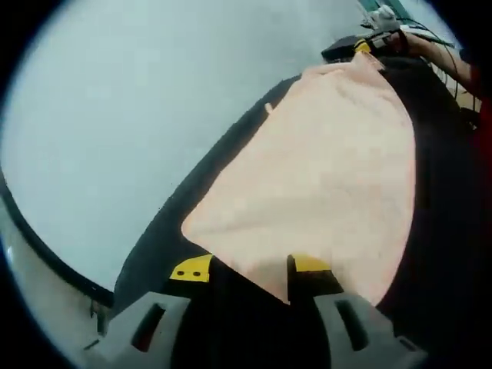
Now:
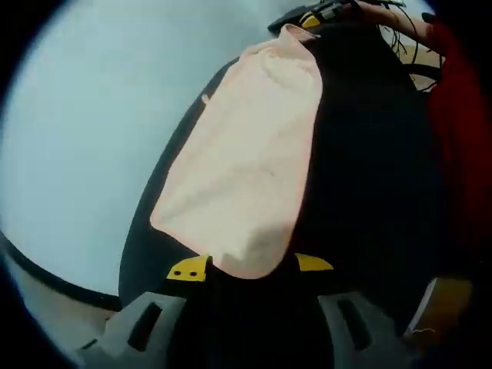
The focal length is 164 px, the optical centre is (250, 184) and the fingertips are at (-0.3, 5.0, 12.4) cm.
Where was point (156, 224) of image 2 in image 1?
[189, 235]
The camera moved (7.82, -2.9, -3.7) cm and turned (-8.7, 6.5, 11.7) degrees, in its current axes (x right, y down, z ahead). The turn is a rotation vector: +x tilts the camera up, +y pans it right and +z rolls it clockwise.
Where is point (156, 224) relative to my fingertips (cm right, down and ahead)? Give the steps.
Same point in image 1: (189, 235)
Lens distortion: too large to triangulate
Estimated depth ≈ 28.5 cm
Right of the camera ≈ -19.0 cm
Down from the camera ≈ 8.1 cm
From the fingertips = (right, down, depth) − fingertips = (-19.0, 8.1, 28.5) − (-0.3, 5.0, 12.4) = (-18.7, 3.1, 16.1) cm
Would the fingertips close on that exact spot? no
